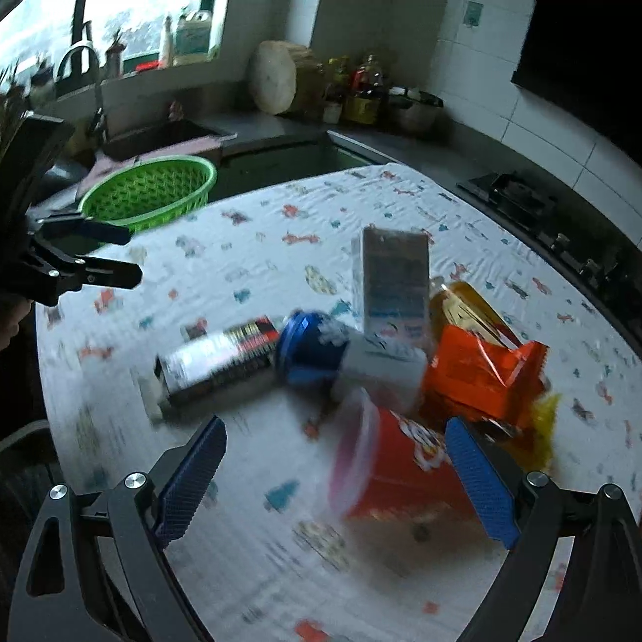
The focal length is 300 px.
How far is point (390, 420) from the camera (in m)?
0.168
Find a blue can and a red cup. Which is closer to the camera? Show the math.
Blue can: at (322, 353), depth ≈ 20.8 cm
Red cup: at (393, 466), depth ≈ 14.9 cm
Comparison: 14.9 < 20.8
Answer: red cup
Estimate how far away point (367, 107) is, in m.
0.843
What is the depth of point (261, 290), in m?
0.318
